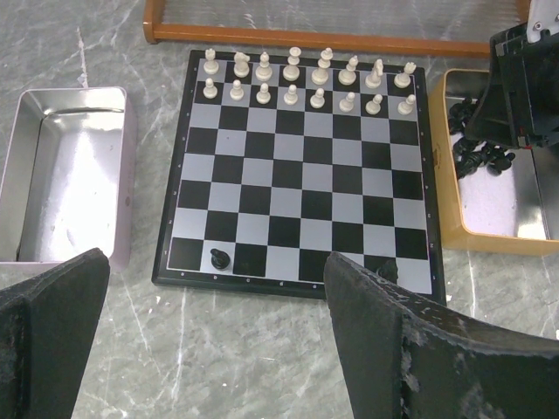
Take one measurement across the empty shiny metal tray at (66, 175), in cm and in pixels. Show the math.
Physical size ~ 12.7 cm
Edge pixels: (2, 175), (132, 182)
Apparent size = sqrt((132 - 2)**2 + (182 - 175)**2) = 130 px
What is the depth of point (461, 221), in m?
0.35
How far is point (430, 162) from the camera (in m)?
0.40
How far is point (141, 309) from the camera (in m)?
0.37
